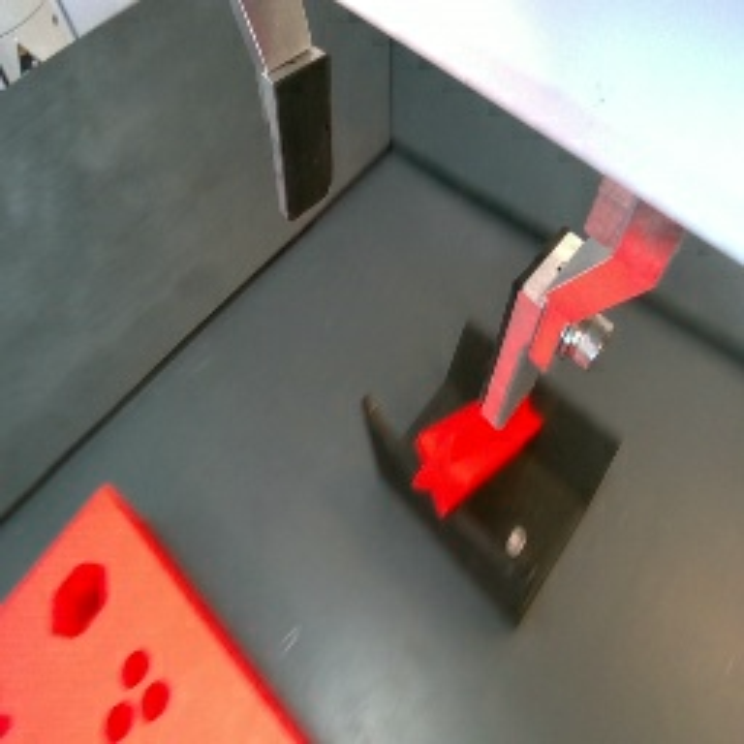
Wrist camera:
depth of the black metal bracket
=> 29.0cm
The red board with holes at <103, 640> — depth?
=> 26.4cm
